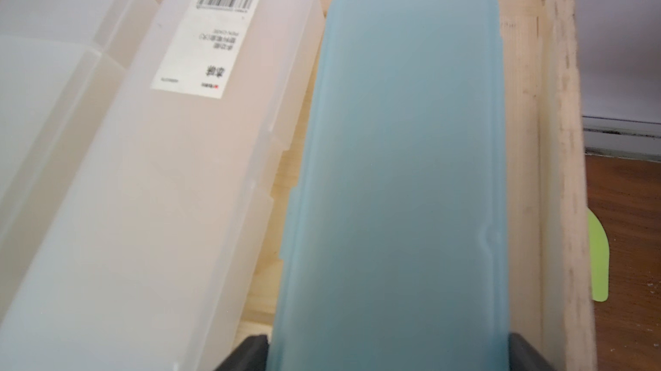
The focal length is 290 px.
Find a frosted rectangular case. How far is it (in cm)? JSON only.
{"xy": [117, 330], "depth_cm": 9.8}
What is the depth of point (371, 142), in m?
0.108
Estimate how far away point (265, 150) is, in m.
0.120
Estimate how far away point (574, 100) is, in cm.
11.7
